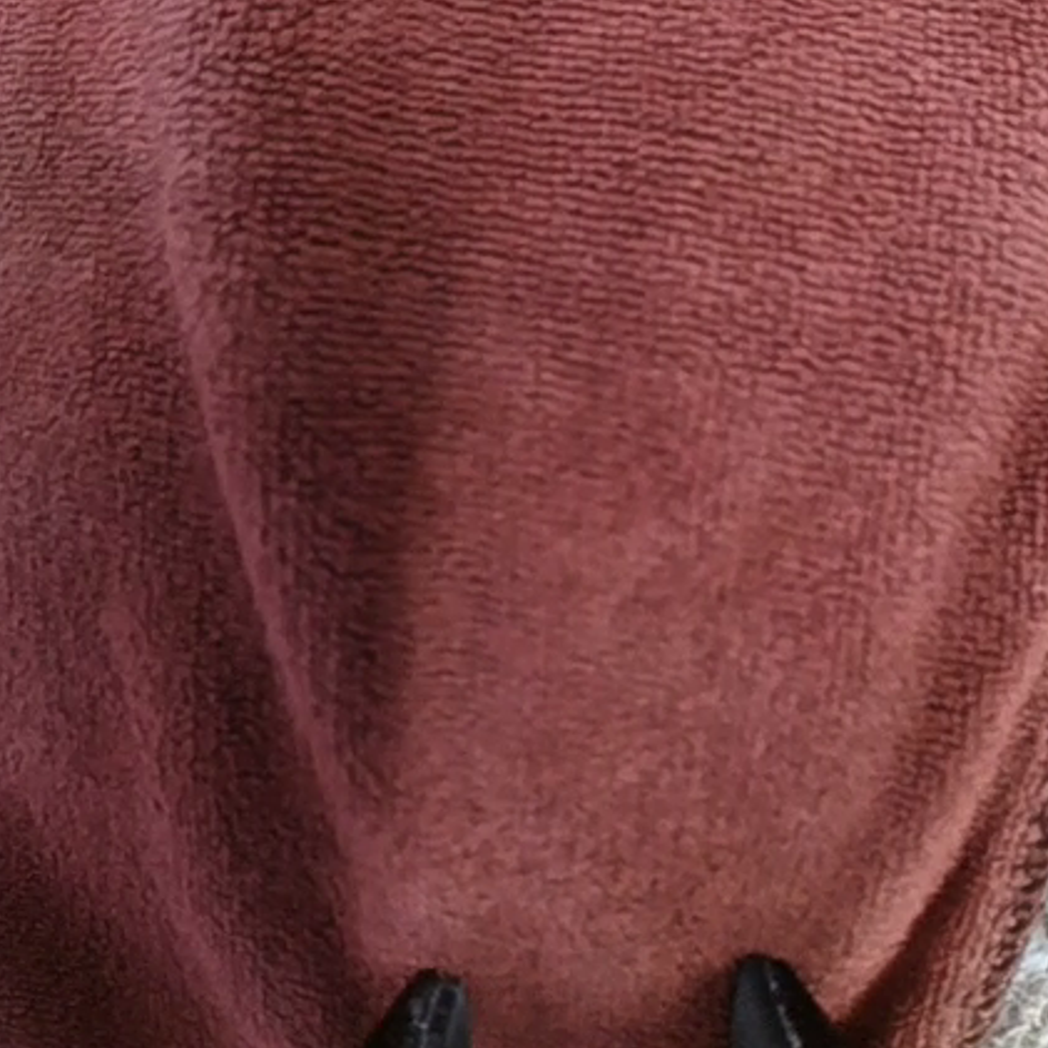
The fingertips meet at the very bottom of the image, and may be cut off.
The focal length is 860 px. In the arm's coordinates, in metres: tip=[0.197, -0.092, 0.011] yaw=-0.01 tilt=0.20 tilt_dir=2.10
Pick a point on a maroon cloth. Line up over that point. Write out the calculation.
Maroon cloth: pixel (516, 439)
Where the gripper would land: (601, 1005)
Error right in the image ≈ -0.006 m
Error up in the image ≈ 0.066 m
Image right, in the arm's axes = (cos(yaw), sin(yaw)) = (cos(-0.01), sin(-0.01)) = (1.000, -0.010)
Image up, in the arm's axes = (-sin(yaw), cos(yaw)) = (0.010, 1.000)
Move = error right · image right + error up · image up = -0.006 · (1.000, -0.010) + 0.066 · (0.010, 1.000) = (-0.005, 0.066) m
Goal = tip + move = (0.197, -0.092) + (-0.005, 0.066) = (0.192, -0.026) m
Length of the move = √((-0.005)² + 0.066²) = 0.066 m
Lined up to begin with (within 0.02 m)? 0.066 ≥ 0.02, so no
